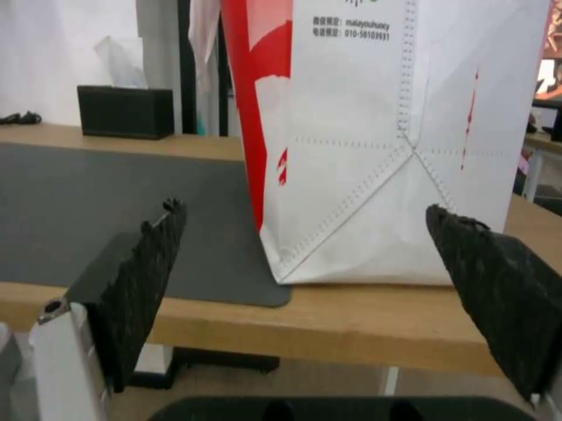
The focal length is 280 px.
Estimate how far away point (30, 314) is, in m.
0.23
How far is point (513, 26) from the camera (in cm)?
22.2
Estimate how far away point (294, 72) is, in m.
0.23
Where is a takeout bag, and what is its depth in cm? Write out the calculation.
Location: (381, 145)
Endpoints: (243, 142), (523, 142)
Apparent size = 523 - 243 = 280 px
True size ~ 24.7 cm
Depth = focal length * true size / apparent size = 280 * 24.7 / 280 = 24.7 cm
